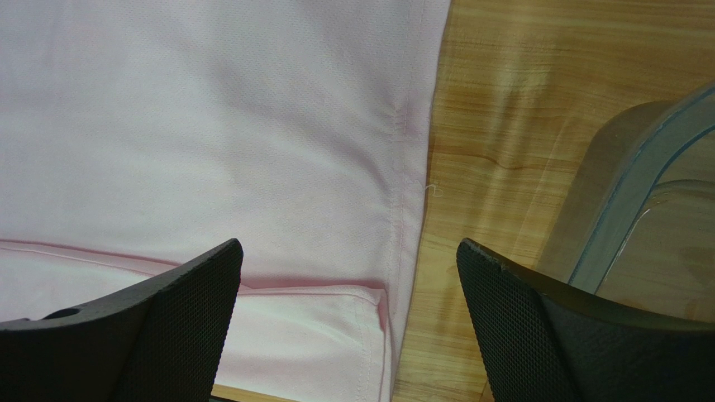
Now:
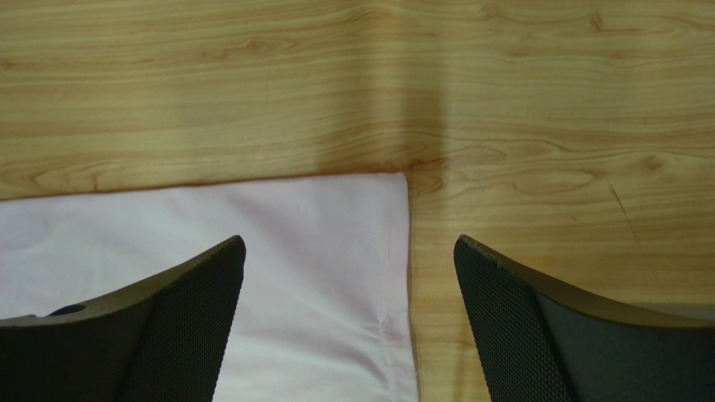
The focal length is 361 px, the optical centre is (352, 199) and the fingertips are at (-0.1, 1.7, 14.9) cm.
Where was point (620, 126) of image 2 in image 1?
out of view
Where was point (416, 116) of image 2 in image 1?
out of view
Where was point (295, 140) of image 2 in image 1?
out of view
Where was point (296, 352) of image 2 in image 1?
[290, 140]
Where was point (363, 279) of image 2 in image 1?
[386, 45]
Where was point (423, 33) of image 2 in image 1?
out of view
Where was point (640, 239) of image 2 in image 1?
out of view
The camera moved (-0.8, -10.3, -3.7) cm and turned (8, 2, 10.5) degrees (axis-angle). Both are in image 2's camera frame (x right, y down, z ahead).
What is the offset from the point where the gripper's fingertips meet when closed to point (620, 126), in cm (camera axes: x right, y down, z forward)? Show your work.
In image 1: out of view, so can't triangulate
Depth by eye ≈ 19.2 cm
Right of the camera ≈ 14.4 cm
Down from the camera ≈ -4.0 cm
From the fingertips = (right, down, depth) − fingertips = (14.4, -4.0, 19.2) − (-0.1, 1.7, 14.9) = (14.5, -5.7, 4.3) cm
Between the fingers? no
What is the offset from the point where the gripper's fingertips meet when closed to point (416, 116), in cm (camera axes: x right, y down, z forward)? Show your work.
In image 1: out of view, so can't triangulate
Depth by eye ≈ 19.8 cm
Right of the camera = (x − centre x) × depth ÷ focal length = (416 − 352) × 19.8 ÷ 361 = 3.5 cm
Down from the camera = (y − centre y) × depth ÷ focal length = (116 − 199) × 19.8 ÷ 361 = -4.6 cm
From the fingertips = (right, down, depth) − fingertips = (3.5, -4.6, 19.8) − (-0.1, 1.7, 14.9) = (3.6, -6.3, 4.9) cm
Between the fingers? no
